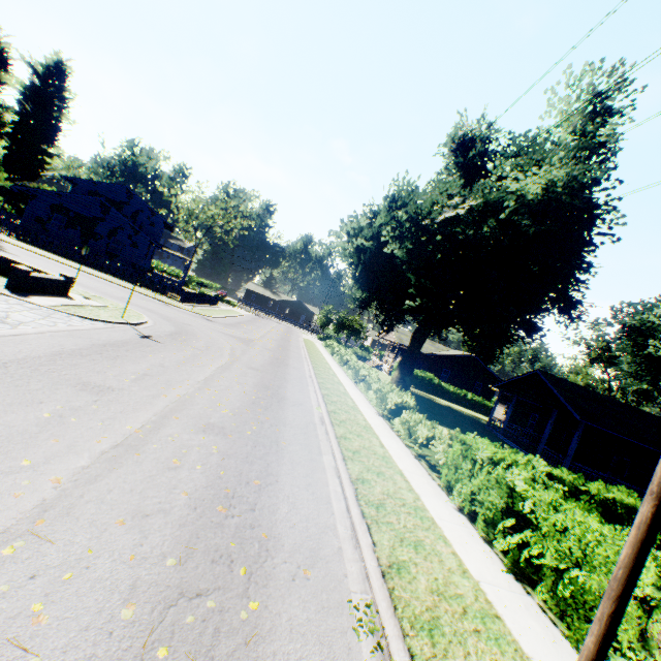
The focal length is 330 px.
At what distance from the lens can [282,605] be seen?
383cm

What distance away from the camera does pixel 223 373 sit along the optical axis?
41.5 feet

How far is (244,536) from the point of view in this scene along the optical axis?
4.67 metres

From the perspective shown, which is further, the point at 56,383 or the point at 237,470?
the point at 56,383

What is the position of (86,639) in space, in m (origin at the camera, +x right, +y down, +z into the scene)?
(-2.05, 2.59, 2.77)

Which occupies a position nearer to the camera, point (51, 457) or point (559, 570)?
point (51, 457)

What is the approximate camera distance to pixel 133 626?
3012 mm

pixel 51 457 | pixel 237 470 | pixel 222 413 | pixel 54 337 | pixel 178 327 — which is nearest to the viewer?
pixel 51 457

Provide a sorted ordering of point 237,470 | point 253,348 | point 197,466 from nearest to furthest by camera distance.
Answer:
point 197,466 → point 237,470 → point 253,348

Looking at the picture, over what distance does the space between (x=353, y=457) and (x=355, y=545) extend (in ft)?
11.9

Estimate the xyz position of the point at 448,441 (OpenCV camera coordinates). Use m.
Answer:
(3.96, 3.71, 11.05)

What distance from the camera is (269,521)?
5.21 m

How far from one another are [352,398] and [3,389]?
13.9 m

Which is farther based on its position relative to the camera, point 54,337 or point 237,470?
point 54,337

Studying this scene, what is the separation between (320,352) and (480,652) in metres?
32.3

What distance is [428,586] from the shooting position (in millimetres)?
5000

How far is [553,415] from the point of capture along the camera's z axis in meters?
21.1

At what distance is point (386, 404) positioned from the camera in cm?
1581

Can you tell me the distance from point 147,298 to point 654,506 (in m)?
27.7

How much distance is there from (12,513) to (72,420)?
7.88ft

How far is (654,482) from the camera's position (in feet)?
13.1

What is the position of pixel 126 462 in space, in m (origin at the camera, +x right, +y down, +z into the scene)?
(-3.23, 2.09, 5.24)

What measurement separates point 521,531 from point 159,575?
7.69m
